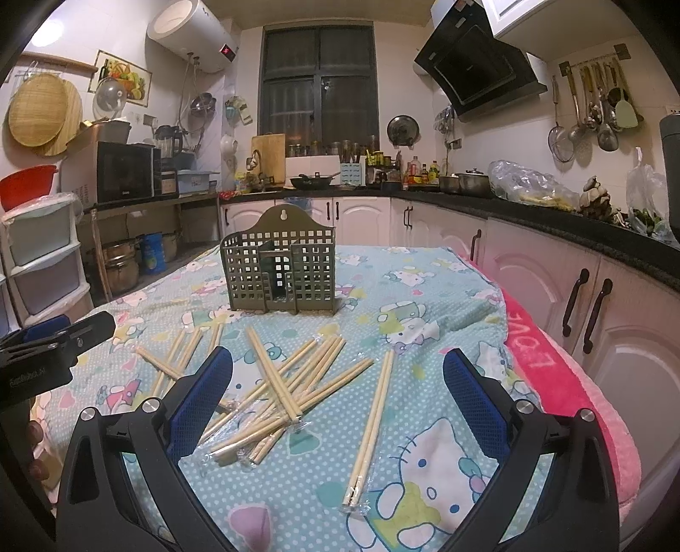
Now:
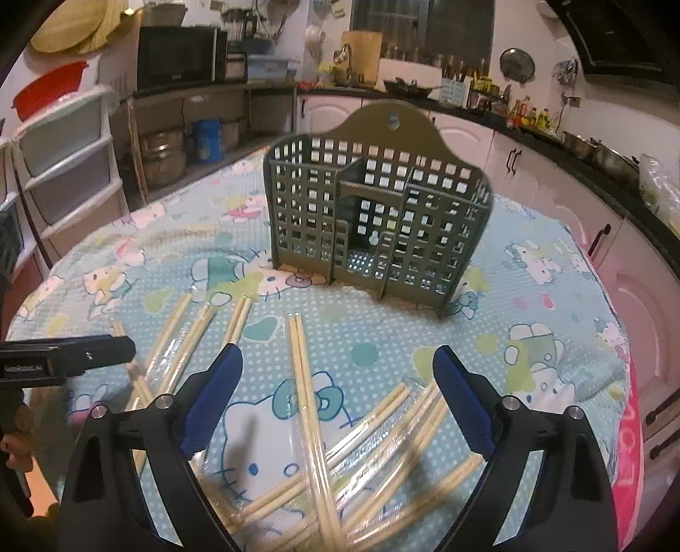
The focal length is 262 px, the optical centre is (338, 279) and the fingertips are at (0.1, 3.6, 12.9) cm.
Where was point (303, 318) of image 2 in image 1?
[253, 327]
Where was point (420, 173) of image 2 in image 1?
[303, 240]
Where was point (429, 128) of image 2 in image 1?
[304, 215]
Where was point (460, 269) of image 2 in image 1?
[332, 281]
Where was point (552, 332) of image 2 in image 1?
[414, 302]
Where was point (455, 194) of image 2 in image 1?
[325, 244]
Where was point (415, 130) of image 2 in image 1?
[296, 218]
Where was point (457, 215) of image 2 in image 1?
[329, 252]
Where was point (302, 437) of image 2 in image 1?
[263, 368]
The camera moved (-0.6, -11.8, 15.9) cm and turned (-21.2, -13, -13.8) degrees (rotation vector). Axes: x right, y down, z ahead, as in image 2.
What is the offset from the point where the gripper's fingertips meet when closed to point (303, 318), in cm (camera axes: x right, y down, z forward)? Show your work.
Same point in image 1: (253, 327)
Lens distortion: small
With the camera's turn undone = (253, 327) rotated by (21.2, 13, 13.8) degrees = (318, 215)
Shift in y = 215 - 318 = -103 px
Pixels from centre = 215 - 279 = -64 px
Depth = (focal length * move down - pixels from centre * move ahead) / shift = (262 * (-11.8) - (-64) * 15.9) / (-103) = (-3091.6 - (-1017.6)) / (-103) = -2074 / (-103) = 20.1 cm
Right of the camera = (x - centre x) * depth / focal length = (303 - 338) * 20.1 / 262 = -2.7 cm
Down from the camera = (y - centre y) * depth / focal length = (318 - 279) * 20.1 / 262 = 3.0 cm
From the fingertips = (right, down, depth) - fingertips = (-2.7, 3.0, 20.1) - (0.1, 3.6, 12.9) = (-2.8, -0.6, 7.2) cm
Would closing now pinch that exact spot? no
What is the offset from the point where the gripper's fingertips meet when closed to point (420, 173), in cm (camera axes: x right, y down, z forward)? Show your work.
Same point in image 1: (303, 240)
Lens distortion: too large to triangulate
Depth by eye ~ 22.4 cm
Right of the camera ~ 7.8 cm
Down from the camera ~ -10.0 cm
From the fingertips = (right, down, depth) - fingertips = (7.8, -10.0, 22.4) - (0.1, 3.6, 12.9) = (7.7, -13.6, 9.5) cm
Would closing now pinch that exact spot? no
